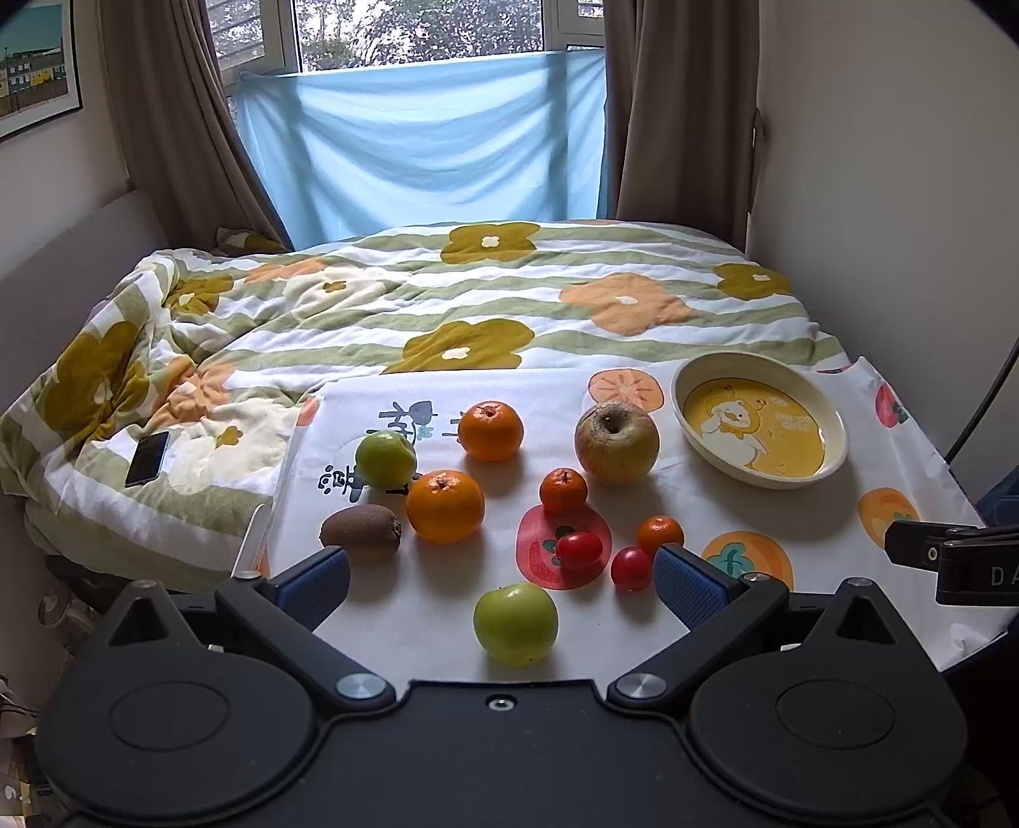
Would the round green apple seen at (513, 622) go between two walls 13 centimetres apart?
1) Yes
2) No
1)

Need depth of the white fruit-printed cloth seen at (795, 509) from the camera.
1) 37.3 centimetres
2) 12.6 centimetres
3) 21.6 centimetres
1)

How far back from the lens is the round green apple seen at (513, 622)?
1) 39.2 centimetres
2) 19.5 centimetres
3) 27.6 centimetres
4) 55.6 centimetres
3)

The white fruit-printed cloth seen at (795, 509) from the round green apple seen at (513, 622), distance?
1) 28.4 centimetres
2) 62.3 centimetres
1)

